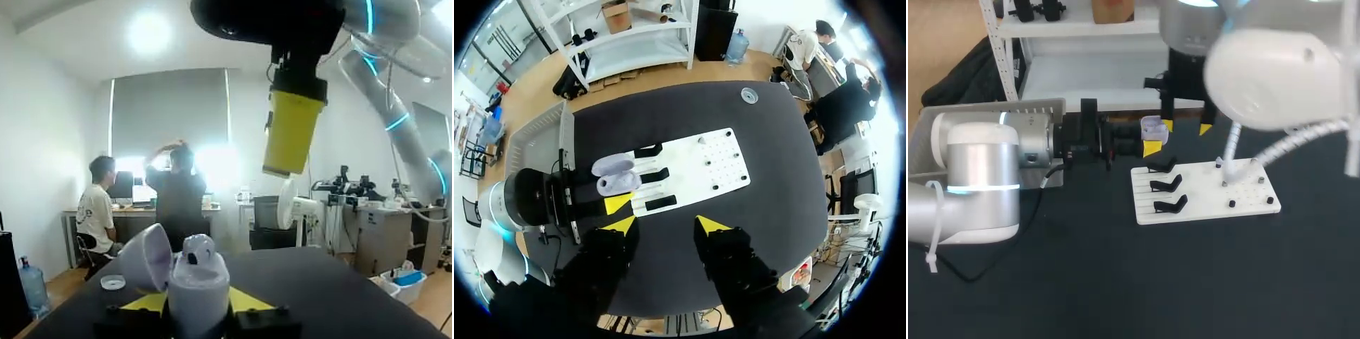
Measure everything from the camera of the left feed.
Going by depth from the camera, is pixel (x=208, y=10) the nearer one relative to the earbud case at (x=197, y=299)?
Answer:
No.
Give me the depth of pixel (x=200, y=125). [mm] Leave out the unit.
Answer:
2835
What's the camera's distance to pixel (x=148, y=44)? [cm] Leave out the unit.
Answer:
216.1
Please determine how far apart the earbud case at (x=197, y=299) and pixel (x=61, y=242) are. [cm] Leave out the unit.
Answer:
262.2
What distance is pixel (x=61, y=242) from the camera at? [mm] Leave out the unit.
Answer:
1894
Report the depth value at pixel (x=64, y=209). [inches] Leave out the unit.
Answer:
80.2
